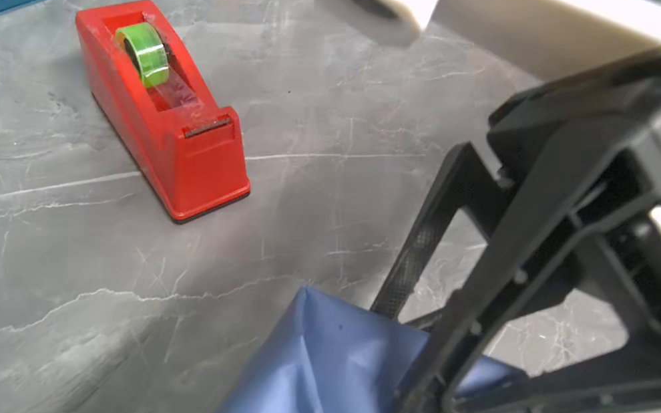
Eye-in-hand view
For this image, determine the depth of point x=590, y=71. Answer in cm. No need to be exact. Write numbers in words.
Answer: thirteen centimetres
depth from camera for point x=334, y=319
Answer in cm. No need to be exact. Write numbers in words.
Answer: fourteen centimetres
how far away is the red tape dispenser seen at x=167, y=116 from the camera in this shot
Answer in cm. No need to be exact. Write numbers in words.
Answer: thirty centimetres
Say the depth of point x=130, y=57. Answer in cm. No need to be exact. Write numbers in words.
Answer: thirty-one centimetres
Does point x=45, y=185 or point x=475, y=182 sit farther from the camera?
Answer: point x=45, y=185
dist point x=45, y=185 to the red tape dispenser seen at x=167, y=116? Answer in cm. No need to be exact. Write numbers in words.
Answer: ten centimetres
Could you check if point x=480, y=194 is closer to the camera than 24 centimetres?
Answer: yes
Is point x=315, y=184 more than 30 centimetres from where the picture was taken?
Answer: yes
